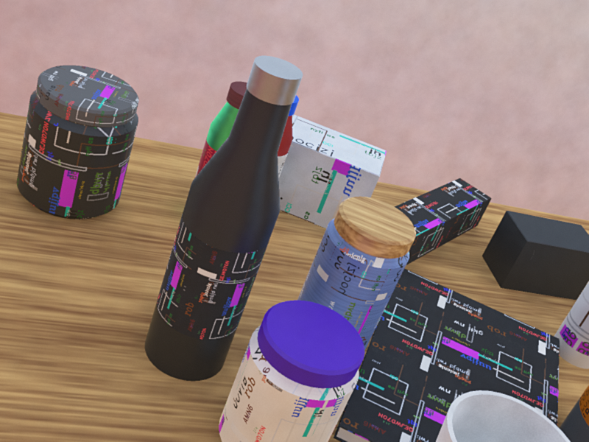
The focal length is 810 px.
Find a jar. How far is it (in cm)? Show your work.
Pixel: (360, 261)
Endpoints: (318, 248), (395, 286)
Apparent size = sqrt((395 - 318)^2 + (286 - 248)^2) = 86 px
True size: about 6.0 cm
Distance from the camera = focal length * true size / apparent size = 810 * 6.0 / 86 = 56.5 cm
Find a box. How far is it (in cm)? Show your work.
Pixel: (539, 255)
Endpoints: (530, 292), (545, 218)
Apparent size = sqrt((545 - 530)^2 + (292 - 218)^2) = 76 px
True size: about 7.7 cm
Distance from the camera = focal length * true size / apparent size = 810 * 7.7 / 76 = 82.1 cm
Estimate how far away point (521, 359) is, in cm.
70.2
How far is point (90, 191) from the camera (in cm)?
66.9
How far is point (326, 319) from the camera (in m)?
0.515
